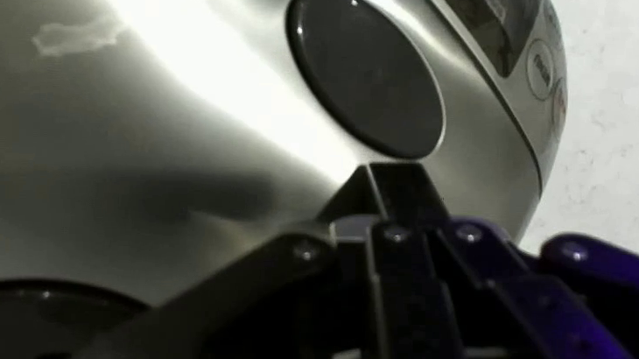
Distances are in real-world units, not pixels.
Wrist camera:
The vector from the spot at pixel (416, 223) to the spot at pixel (444, 214) has a length of 0.7 centimetres.
The camera's distance to the spot at pixel (416, 223) comes out to 13.8 centimetres.
The camera's distance to the spot at pixel (419, 183) comes out to 15.6 centimetres.
Ranking the spot at pixel (366, 187) and the spot at pixel (627, 78) by depth, the farther comes out as the spot at pixel (627, 78).
The spot at pixel (366, 187) and the spot at pixel (627, 78) are 40.6 centimetres apart.
Of the spot at pixel (444, 214) and the spot at pixel (214, 315), the one with the larger depth is the spot at pixel (444, 214).
